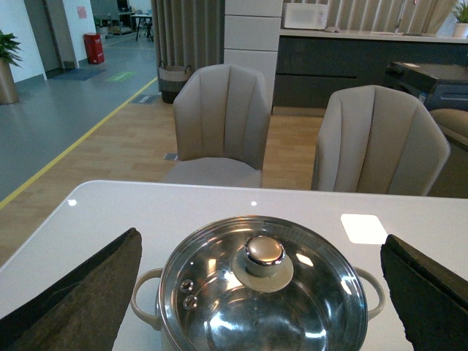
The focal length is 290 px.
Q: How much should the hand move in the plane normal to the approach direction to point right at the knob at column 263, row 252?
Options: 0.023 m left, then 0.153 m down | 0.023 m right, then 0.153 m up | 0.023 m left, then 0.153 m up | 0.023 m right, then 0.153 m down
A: 0.023 m right, then 0.153 m down
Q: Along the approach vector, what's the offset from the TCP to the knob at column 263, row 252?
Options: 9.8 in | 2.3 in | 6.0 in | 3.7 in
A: 6.0 in
